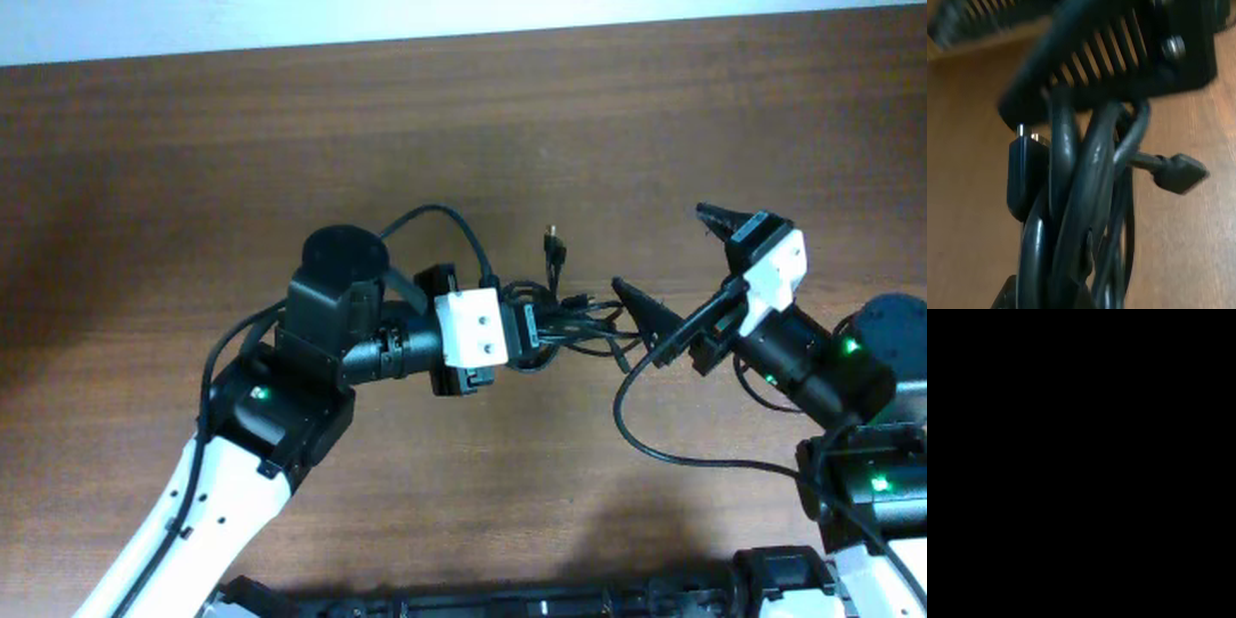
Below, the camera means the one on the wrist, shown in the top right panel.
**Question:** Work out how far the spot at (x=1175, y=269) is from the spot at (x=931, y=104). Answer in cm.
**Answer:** 61 centimetres

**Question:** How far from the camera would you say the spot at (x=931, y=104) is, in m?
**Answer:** 0.78 metres

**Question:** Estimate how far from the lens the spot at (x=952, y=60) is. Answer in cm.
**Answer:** 90 centimetres

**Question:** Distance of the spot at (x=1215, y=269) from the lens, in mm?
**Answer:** 385 millimetres

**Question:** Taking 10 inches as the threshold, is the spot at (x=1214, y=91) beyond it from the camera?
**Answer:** yes

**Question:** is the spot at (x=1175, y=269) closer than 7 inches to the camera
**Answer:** no

